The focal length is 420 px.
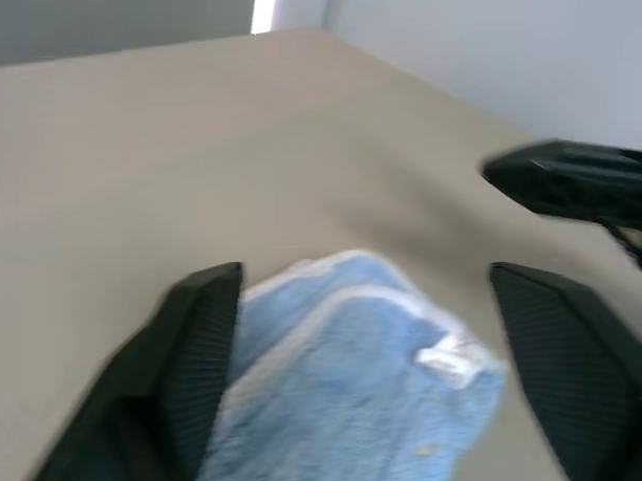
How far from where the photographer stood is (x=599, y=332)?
6.7cm

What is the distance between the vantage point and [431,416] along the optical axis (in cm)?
21.3

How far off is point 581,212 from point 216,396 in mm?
157

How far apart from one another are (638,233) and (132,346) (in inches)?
7.36

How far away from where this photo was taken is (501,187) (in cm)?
17.3

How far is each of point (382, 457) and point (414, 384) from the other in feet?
0.144

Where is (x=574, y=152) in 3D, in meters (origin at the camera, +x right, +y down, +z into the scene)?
(0.101, -0.035, 0.163)

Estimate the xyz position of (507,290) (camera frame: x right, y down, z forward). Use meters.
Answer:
(0.043, 0.012, 0.096)

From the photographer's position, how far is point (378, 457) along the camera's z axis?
0.633 feet

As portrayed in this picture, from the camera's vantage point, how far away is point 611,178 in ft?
0.509

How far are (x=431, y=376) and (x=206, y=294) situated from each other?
18.2cm

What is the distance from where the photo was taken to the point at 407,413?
0.211 meters

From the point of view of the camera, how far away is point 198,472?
71 mm

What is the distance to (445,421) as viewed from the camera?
8.42 inches

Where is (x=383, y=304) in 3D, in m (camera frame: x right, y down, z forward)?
(0.035, 0.036, 0.236)

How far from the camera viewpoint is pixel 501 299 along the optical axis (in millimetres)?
98

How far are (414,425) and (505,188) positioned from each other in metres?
0.125
